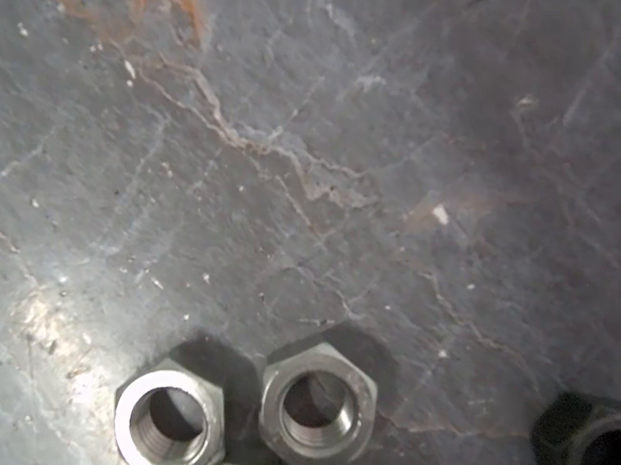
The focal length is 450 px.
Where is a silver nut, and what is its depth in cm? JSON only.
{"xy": [320, 396], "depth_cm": 10.6}
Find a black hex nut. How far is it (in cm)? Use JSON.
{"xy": [598, 444], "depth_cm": 9.8}
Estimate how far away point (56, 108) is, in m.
0.10
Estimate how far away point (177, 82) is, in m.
0.10
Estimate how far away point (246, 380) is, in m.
0.11
